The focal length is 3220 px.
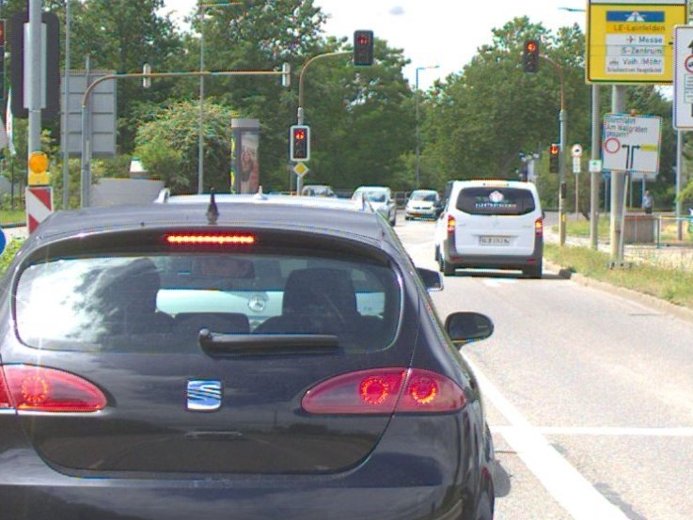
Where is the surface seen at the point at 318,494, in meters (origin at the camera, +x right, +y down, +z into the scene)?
(-0.08, 0.66, 9.16)

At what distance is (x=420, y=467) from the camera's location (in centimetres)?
922

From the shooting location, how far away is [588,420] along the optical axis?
70.6 ft

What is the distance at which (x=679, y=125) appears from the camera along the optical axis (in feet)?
184

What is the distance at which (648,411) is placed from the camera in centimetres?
2266

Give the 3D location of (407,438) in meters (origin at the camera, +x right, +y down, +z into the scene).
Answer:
(0.18, 0.51, 9.21)

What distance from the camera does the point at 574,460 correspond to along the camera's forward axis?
60.2 ft

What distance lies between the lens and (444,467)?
927cm

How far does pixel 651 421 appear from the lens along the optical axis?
70.9ft

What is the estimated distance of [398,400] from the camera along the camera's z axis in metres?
9.30

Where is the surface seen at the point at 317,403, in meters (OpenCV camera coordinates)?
(-0.08, 0.41, 9.19)

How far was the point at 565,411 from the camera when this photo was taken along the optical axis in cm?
2243
